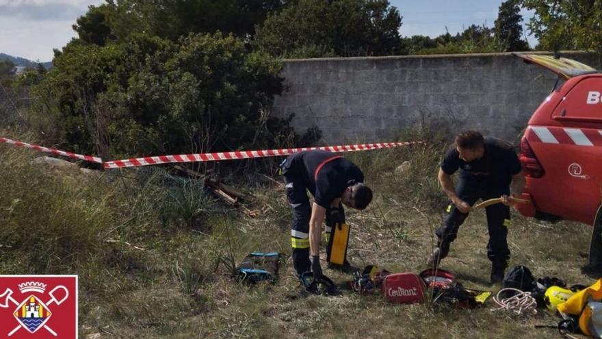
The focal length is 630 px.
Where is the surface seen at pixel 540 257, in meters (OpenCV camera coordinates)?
(2.37, 0.87, 6.19)

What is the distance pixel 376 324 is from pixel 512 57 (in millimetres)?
6661

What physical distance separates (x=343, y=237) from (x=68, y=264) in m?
2.35

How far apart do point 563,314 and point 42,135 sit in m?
8.00

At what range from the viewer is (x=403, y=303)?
4.86 metres

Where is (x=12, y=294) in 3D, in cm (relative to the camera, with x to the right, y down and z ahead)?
(-172, 75, 373)

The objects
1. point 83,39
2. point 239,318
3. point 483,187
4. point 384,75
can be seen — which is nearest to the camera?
point 239,318

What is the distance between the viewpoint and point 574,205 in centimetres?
548

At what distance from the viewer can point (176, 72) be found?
927 centimetres

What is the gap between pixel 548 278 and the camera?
5027 millimetres

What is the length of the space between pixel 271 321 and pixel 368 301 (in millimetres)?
830

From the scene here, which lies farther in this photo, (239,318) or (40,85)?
(40,85)

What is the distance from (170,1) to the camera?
18.0m

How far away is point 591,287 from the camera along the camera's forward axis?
4371 millimetres

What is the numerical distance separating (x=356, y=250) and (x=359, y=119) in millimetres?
4755

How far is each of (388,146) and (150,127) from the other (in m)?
3.53

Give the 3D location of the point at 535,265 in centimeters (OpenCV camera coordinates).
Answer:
(224, 91, 596)

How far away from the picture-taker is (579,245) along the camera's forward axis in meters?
6.43

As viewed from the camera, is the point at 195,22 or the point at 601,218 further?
the point at 195,22

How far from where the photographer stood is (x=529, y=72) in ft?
32.0

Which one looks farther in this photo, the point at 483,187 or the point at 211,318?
the point at 483,187

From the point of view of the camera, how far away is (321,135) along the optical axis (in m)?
10.9

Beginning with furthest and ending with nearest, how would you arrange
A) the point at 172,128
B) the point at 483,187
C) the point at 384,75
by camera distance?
the point at 384,75
the point at 172,128
the point at 483,187
